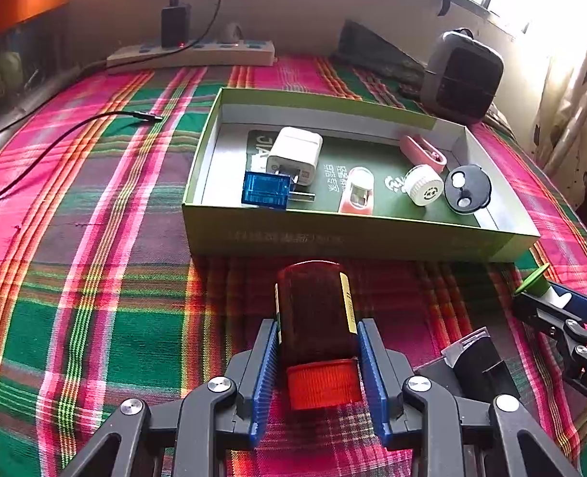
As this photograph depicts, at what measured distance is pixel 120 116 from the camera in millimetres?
246

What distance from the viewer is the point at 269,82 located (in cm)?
33.7

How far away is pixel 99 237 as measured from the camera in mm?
154

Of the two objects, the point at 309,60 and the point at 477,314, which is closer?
the point at 477,314

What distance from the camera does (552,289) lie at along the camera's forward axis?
0.460ft

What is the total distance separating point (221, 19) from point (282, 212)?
0.466m

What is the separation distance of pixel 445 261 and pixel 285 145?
135 millimetres

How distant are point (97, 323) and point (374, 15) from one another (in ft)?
1.925

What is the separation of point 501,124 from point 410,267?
46.7cm

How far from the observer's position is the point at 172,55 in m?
0.345

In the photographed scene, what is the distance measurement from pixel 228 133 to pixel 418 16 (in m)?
0.471

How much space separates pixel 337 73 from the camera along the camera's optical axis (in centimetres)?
41.4

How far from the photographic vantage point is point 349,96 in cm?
34.6

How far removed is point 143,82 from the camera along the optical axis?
0.312m

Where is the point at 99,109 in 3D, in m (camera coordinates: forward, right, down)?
(0.255, -0.217, -0.143)

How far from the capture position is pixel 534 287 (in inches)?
5.68

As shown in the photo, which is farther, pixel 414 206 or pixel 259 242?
pixel 414 206

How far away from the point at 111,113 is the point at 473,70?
0.448 m

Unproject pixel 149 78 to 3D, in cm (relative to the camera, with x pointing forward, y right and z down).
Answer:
(32.3, -19.6, -21.5)

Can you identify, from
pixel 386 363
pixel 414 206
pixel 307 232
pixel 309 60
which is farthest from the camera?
pixel 309 60

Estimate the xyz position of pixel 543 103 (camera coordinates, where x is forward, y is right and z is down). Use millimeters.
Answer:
(405, 512, -295)

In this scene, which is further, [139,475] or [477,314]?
[477,314]

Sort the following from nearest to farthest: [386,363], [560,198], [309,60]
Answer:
[386,363], [560,198], [309,60]
